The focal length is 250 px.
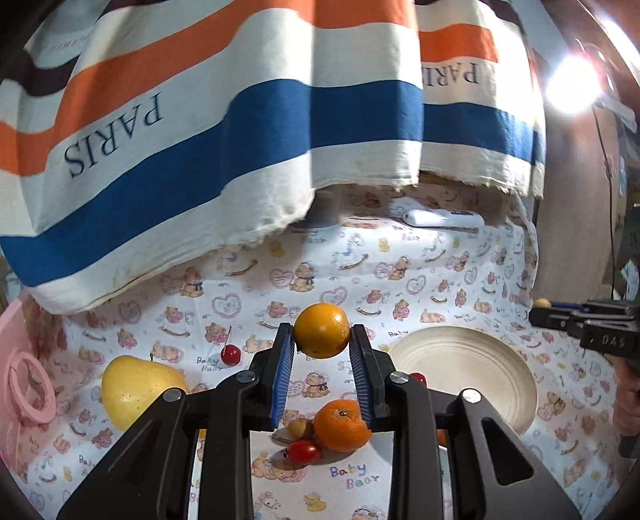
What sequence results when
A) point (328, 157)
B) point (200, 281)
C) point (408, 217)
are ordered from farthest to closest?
1. point (408, 217)
2. point (200, 281)
3. point (328, 157)

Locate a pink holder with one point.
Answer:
(24,384)

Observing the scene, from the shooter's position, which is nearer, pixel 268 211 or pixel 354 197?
pixel 268 211

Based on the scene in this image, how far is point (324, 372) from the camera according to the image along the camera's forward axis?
0.27 m

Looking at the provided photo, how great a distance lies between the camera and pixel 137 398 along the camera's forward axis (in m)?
0.13

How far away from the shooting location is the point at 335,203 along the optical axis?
0.31m

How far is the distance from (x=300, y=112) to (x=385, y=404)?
191mm

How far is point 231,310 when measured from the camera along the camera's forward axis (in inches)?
10.93

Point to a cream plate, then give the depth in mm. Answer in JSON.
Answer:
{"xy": [472, 367], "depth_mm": 244}

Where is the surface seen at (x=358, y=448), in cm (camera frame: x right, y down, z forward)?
(3.5, 16.1, 17.3)

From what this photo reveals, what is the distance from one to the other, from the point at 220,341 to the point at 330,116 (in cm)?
28.8

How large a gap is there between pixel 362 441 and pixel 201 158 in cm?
27.4

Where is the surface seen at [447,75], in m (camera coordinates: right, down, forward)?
(0.189, -0.283, 0.240)

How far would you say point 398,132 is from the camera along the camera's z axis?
19.8cm

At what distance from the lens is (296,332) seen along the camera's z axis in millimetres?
113

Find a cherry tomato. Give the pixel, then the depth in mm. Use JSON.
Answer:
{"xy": [303, 451], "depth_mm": 157}

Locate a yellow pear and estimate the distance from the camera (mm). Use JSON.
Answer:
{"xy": [135, 390], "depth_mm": 133}

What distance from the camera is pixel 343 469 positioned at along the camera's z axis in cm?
15.4

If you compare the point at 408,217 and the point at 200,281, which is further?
the point at 408,217

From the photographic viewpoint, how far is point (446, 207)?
17.01 inches

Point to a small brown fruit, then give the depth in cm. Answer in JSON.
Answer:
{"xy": [300, 427], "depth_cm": 17.7}

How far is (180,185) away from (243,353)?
0.21 meters
